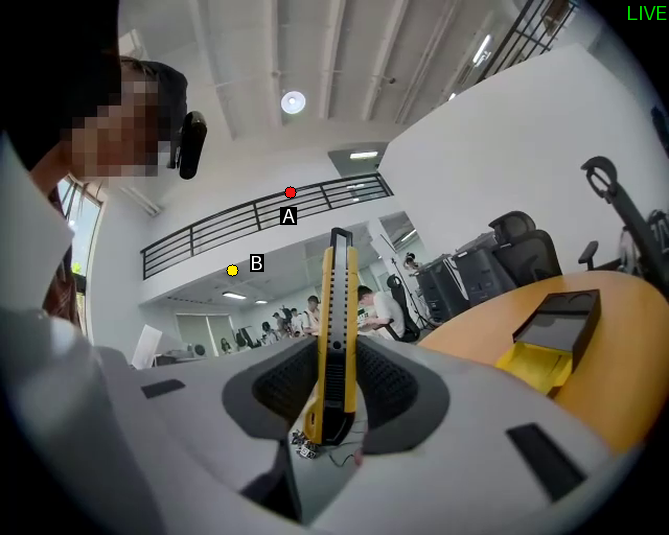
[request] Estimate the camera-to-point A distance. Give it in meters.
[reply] 3.29 m
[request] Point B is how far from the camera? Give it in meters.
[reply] 2.78 m
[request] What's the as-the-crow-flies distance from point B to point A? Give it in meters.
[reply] 2.06 m
